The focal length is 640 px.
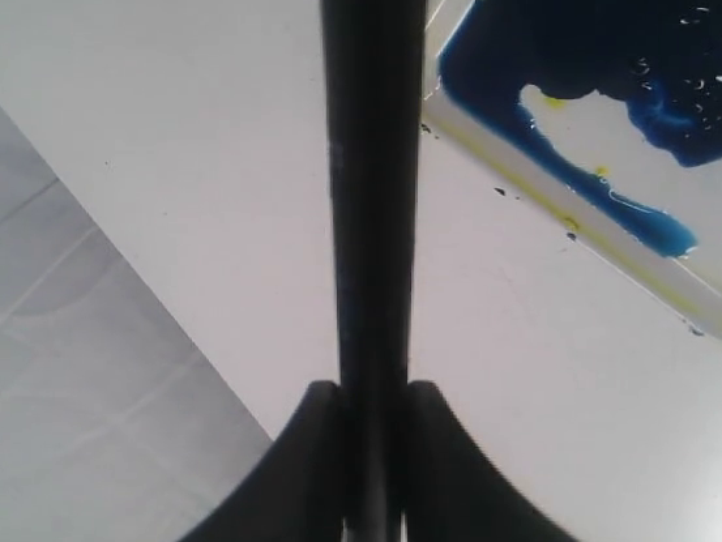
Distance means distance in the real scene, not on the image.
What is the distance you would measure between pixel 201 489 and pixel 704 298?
523 millimetres

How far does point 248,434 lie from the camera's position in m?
0.688

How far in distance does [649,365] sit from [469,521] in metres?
0.270

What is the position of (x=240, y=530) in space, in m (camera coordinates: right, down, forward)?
(-0.013, 0.029, 0.073)

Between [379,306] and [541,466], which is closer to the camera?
[379,306]

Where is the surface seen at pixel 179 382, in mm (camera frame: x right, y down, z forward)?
(-174, 106, 622)

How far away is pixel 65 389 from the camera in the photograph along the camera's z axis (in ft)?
1.750

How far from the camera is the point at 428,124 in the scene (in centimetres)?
25.5

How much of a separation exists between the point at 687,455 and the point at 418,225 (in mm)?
190

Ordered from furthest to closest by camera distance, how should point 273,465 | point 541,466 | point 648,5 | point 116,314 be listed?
point 116,314 → point 541,466 → point 648,5 → point 273,465

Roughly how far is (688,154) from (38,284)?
1.553 feet

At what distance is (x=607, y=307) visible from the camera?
0.300 metres

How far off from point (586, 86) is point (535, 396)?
0.668 feet

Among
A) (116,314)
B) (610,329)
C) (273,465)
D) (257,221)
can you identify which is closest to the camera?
(273,465)

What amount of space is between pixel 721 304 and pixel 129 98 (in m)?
0.315

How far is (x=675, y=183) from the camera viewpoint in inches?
9.24

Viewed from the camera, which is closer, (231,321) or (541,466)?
(541,466)

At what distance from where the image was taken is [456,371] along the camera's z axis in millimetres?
395

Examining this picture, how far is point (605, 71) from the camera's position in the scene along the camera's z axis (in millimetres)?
218

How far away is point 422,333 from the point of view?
384mm

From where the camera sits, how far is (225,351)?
0.545m

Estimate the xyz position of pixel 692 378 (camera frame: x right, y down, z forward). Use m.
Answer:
(0.156, 0.050, 0.305)
